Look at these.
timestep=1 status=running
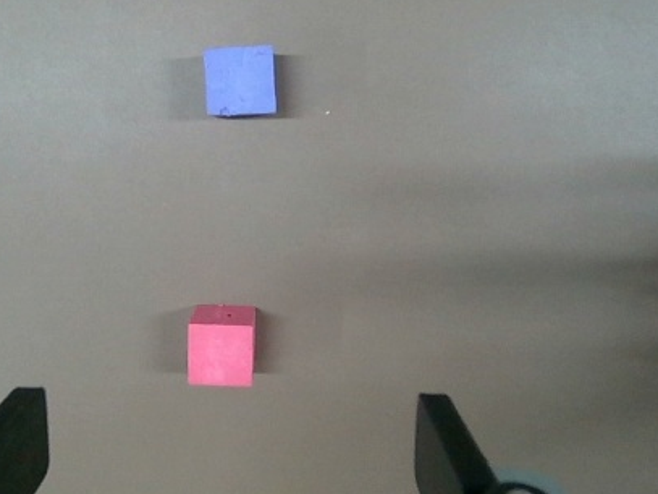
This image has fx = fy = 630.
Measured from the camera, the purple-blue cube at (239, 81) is 55.4 centimetres away.
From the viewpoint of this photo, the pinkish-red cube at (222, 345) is 58.1 centimetres away.
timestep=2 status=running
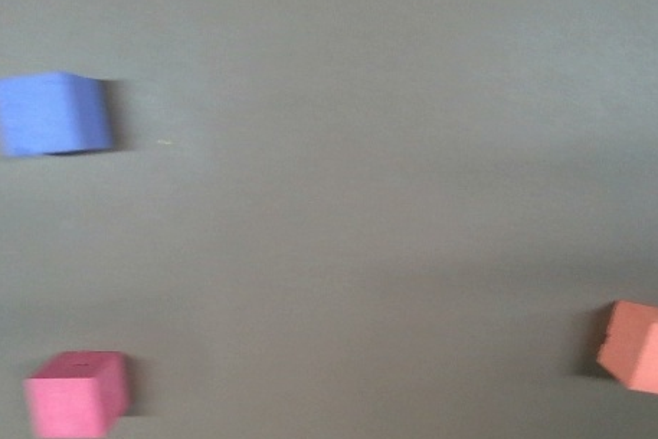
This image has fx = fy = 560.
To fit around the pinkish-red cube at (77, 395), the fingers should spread 9.3 centimetres.
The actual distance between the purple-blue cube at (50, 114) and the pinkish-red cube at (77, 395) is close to 23.9 centimetres.
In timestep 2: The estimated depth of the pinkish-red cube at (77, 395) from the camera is 49.0 centimetres.
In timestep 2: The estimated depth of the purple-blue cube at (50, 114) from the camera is 43.1 centimetres.
